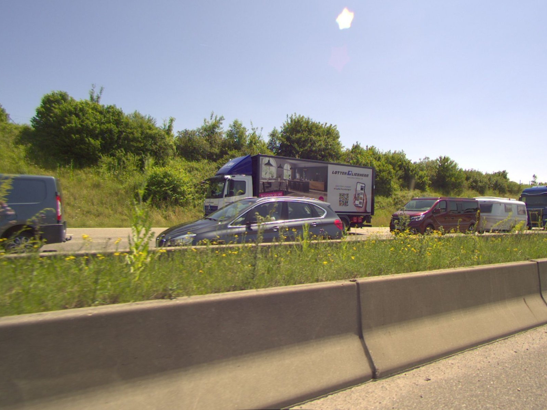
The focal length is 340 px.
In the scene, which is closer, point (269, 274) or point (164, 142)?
point (269, 274)

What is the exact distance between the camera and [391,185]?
4075 cm

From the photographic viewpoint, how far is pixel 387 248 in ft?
14.0

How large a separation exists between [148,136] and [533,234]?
28.5m

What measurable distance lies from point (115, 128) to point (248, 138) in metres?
11.9

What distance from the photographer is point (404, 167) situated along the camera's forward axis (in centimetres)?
4480

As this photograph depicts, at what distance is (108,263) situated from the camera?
3378mm

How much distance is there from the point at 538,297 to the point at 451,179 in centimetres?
5123

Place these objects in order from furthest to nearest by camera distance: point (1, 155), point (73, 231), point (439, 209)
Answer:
point (1, 155), point (439, 209), point (73, 231)

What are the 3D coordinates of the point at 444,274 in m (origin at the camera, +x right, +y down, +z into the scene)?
(1.98, 0.77, 3.85)

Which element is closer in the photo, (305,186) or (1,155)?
(305,186)

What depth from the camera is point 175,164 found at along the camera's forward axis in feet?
95.4

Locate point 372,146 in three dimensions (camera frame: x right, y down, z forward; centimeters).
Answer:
(1312, -751, 4447)

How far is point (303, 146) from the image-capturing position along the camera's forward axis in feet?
116

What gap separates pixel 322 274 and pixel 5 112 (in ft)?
129

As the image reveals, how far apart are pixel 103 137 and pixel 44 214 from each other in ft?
71.2

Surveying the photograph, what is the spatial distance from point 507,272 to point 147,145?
2864 centimetres

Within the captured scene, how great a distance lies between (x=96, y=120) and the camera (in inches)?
1077

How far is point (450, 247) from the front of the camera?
17.7 feet

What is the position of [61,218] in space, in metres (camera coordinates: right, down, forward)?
(-5.17, 0.33, 8.28)

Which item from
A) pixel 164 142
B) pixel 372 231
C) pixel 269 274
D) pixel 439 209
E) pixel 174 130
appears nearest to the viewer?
pixel 269 274

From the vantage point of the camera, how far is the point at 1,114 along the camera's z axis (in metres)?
31.5
